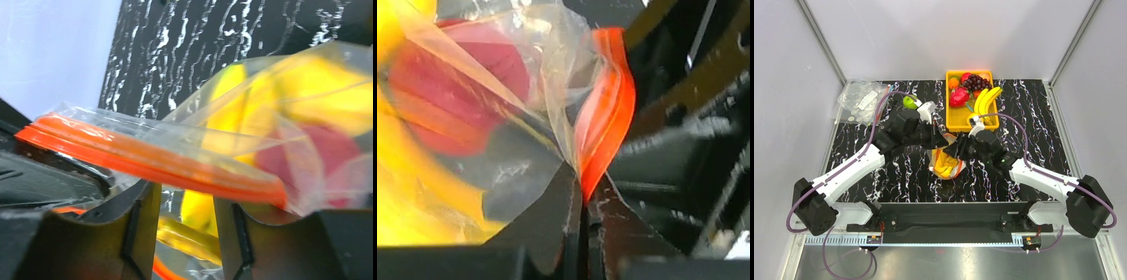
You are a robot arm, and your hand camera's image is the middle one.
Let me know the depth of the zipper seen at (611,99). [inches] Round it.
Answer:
5 inches
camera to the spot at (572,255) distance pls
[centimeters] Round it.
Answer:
8 centimeters
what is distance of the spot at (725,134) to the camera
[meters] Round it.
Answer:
0.15 meters
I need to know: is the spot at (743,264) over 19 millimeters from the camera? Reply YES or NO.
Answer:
YES
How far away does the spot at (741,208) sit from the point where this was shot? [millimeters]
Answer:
169 millimeters
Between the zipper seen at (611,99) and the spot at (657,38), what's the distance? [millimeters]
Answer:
59 millimeters
